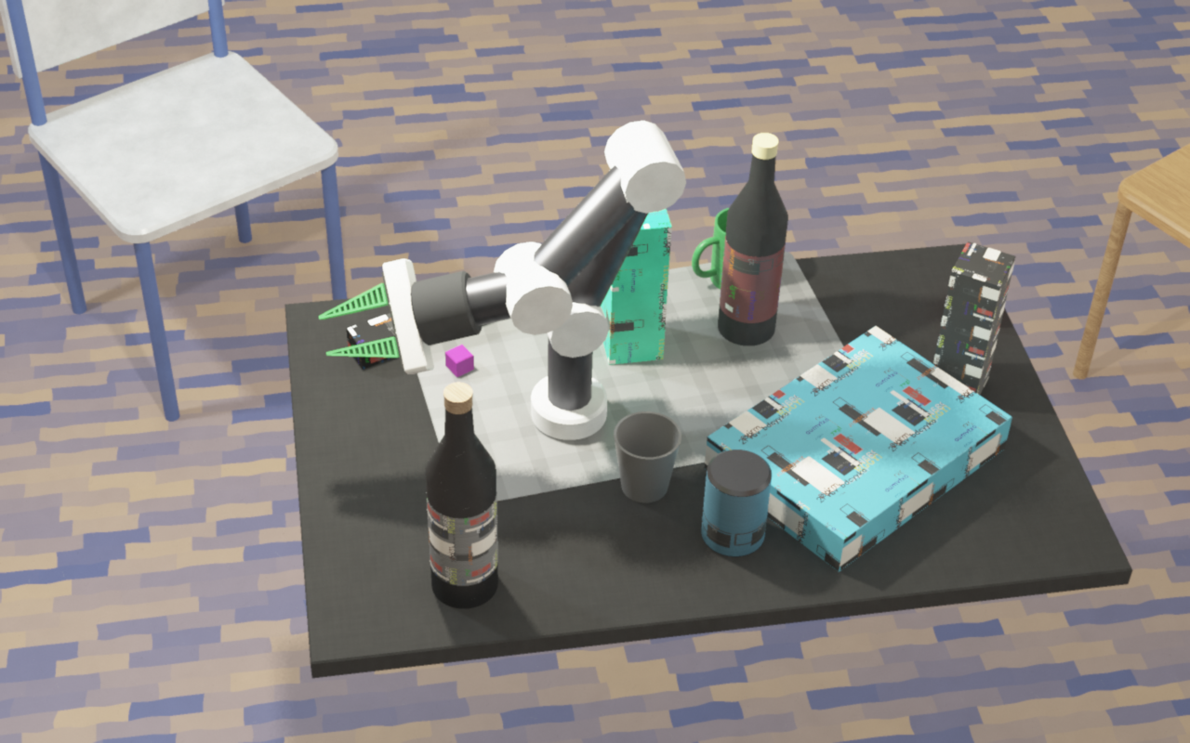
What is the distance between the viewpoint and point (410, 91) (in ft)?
14.43

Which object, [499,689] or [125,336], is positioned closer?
[499,689]

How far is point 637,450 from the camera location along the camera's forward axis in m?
2.28

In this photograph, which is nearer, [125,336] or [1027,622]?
[1027,622]

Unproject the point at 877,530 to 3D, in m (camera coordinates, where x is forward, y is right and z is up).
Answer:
(2.208, 0.327, -0.185)

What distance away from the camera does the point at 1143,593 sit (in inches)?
131.39

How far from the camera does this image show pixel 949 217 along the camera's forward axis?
4.10 m

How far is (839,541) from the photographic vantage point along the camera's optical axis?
7.103 ft

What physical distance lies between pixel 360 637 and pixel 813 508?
0.54 meters

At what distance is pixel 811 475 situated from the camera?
2.23m

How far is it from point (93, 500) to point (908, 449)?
1.74 m

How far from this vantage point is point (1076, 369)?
3.73 metres

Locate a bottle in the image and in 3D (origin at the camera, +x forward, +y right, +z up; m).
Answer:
(462, 508), at (2.030, -0.141, -0.146)

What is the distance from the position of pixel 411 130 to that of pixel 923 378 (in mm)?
2168

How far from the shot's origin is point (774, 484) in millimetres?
2218

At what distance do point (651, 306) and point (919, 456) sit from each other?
385 millimetres

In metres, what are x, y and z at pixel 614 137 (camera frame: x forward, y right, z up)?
(2.139, 0.022, 0.262)

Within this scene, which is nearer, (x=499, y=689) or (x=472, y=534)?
(x=472, y=534)
